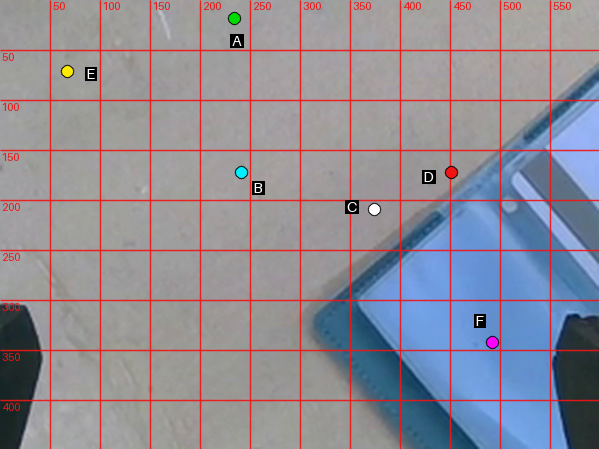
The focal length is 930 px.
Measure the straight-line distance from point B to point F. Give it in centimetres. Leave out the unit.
10.2

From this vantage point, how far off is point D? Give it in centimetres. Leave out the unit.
32.6

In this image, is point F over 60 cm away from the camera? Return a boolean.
false

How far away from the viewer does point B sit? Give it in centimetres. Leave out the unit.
32.0

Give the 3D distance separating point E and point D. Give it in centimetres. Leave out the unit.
13.8

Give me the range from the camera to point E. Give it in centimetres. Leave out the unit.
31.8

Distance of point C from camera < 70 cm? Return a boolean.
true

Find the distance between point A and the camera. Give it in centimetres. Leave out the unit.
32.5

